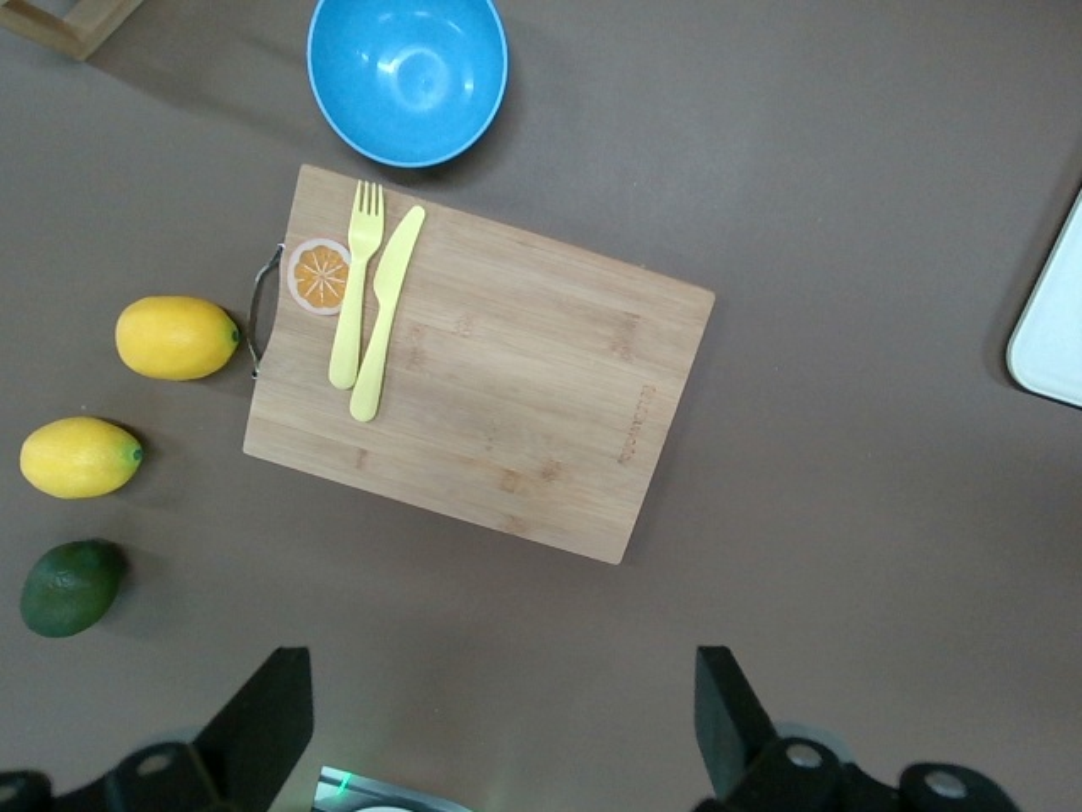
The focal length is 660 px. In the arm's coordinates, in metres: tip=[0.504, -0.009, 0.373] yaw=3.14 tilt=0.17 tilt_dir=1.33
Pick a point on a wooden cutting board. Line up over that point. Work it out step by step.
Wooden cutting board: pixel (538, 362)
Spot straight below the gripper: (551, 373)
Gap right in the picture: about -0.010 m
Gap up in the picture: about 0.009 m
Picture right, in the arm's axes = (cos(yaw), sin(yaw)) = (cos(3.14), sin(3.14)) = (-1.000, 0.002)
Picture up, in the arm's axes = (-sin(yaw), cos(yaw)) = (-0.002, -1.000)
Move = gap right * picture right + gap up * picture up = -0.010 * (-1.000, 0.002) + 0.009 * (-0.002, -1.000) = (0.010, -0.009) m
Goal = tip + move = (0.504, -0.009) + (0.010, -0.009) = (0.514, -0.018) m
Distance to move = sqrt(0.010^2 + (-0.009)^2) = 0.013 m
Lined up already (within 0.02 m)? 0.013 < 0.02, so yes
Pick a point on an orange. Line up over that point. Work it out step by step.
Orange: pixel (316, 271)
Spot straight below the gripper: (551, 373)
Gap right in the picture: about -0.178 m
Gap up in the picture: about 0.084 m
Picture right, in the arm's axes = (cos(yaw), sin(yaw)) = (cos(3.14), sin(3.14)) = (-1.000, 0.002)
Picture up, in the arm's axes = (-sin(yaw), cos(yaw)) = (-0.002, -1.000)
Move = gap right * picture right + gap up * picture up = -0.178 * (-1.000, 0.002) + 0.084 * (-0.002, -1.000) = (0.178, -0.084) m
Goal = tip + move = (0.504, -0.009) + (0.178, -0.084) = (0.682, -0.093) m
Distance to move = sqrt(0.178^2 + (-0.084)^2) = 0.197 m
Lined up already (within 0.02 m)? 0.197 >= 0.02, so no
